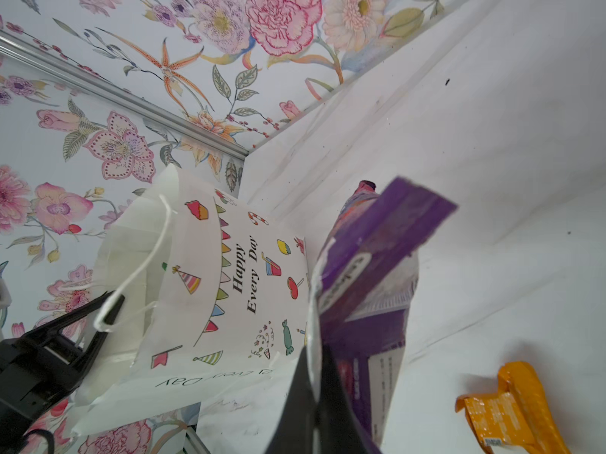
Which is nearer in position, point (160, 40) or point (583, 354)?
point (583, 354)

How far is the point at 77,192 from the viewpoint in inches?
23.80

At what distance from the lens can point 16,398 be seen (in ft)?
0.754

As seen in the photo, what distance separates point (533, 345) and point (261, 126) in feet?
2.328

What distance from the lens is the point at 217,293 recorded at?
0.798ft

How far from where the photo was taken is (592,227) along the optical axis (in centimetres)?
19.9

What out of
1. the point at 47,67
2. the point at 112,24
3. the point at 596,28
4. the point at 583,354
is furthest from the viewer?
the point at 47,67

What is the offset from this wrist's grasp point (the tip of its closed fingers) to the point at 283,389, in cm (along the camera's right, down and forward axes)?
(-3.6, 21.0, 34.6)

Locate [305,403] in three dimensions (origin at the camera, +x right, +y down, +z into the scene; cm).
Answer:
(0.1, 4.3, 6.8)

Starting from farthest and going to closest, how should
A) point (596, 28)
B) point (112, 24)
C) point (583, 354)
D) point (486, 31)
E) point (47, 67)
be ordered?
point (47, 67)
point (112, 24)
point (486, 31)
point (596, 28)
point (583, 354)

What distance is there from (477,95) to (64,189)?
0.806 metres

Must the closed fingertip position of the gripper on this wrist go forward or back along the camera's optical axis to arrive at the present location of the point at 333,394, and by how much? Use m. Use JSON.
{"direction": "back", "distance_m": 0.026}

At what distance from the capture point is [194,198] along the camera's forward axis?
247 mm

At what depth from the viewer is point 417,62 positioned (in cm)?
37.4

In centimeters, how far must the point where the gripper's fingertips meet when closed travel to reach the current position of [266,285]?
21.8

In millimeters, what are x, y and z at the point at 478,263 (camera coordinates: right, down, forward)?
(181, 35, 256)

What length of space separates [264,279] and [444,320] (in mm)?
203

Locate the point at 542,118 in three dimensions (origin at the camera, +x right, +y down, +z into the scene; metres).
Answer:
(0.240, -0.102, 0.238)

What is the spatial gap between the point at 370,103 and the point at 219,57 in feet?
1.121

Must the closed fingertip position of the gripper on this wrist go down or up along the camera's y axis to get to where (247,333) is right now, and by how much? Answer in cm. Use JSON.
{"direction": "down", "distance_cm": 5.7}

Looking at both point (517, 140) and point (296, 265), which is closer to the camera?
point (517, 140)

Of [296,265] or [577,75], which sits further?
[296,265]

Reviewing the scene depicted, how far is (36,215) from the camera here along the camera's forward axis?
0.560 meters

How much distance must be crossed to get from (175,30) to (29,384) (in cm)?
54.9

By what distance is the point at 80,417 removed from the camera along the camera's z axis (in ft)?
0.787

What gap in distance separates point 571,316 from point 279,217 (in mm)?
475

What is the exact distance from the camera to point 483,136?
279 mm
